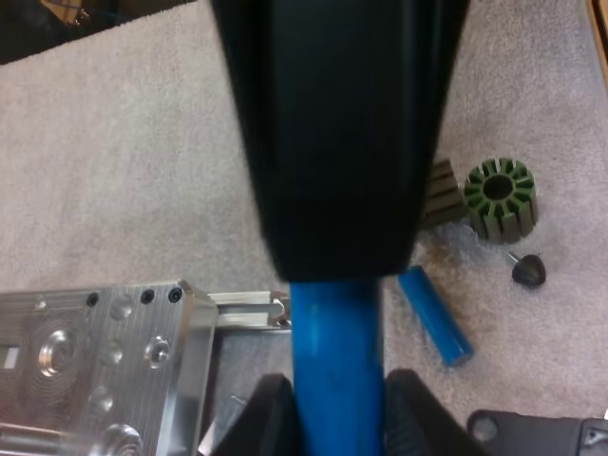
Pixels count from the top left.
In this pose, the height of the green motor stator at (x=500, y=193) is 4 centimeters.
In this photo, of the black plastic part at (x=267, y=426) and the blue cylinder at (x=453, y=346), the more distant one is the blue cylinder.
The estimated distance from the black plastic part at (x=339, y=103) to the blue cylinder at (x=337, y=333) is 4 centimeters.
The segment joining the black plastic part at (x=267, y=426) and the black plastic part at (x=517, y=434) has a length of 27 centimeters.
